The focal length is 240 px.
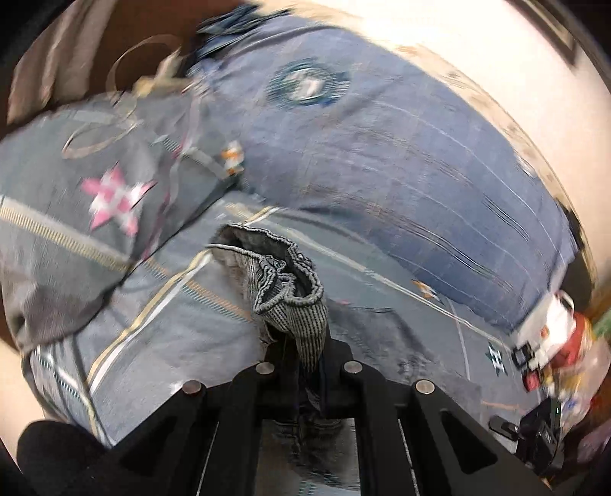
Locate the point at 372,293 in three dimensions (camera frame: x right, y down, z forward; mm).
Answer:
(114, 54, 379)

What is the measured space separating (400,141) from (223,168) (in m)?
0.368

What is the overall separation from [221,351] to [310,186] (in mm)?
373

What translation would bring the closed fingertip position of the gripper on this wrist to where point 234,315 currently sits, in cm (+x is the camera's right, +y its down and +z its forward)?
(-7.7, 2.6, 11.9)

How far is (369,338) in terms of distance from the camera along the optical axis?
0.301 m

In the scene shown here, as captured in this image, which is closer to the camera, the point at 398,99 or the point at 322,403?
the point at 322,403

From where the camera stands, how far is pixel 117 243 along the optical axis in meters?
0.207

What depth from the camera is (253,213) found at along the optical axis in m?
0.423

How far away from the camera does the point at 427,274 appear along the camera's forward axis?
0.529 meters

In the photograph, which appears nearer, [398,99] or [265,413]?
[265,413]

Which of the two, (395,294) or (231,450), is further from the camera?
(395,294)

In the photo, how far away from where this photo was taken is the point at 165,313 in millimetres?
218

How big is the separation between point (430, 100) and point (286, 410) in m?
0.591

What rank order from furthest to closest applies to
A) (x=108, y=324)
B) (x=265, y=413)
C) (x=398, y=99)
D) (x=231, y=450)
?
(x=398, y=99) > (x=108, y=324) > (x=265, y=413) > (x=231, y=450)

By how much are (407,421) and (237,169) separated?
50.6cm

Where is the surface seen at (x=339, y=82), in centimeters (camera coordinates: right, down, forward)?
(7.5, -37.9, 38.9)

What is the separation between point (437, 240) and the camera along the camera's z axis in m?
0.488

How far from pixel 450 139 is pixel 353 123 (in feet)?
0.758

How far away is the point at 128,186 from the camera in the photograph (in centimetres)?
22.8

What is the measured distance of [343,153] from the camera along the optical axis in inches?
17.48

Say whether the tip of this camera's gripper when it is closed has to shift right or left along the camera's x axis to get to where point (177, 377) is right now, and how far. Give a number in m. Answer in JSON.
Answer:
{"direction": "left", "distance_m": 0.118}

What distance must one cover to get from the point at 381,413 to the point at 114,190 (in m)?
0.325

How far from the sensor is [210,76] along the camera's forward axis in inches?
15.74

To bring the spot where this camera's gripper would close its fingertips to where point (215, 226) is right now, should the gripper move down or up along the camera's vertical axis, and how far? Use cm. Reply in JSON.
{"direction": "up", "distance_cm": 9.2}

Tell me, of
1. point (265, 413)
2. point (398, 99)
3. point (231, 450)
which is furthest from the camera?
point (398, 99)

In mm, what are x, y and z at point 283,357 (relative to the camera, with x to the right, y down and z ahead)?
(-9, 41, 93)

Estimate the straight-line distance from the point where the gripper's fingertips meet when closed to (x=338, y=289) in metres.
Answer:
0.225
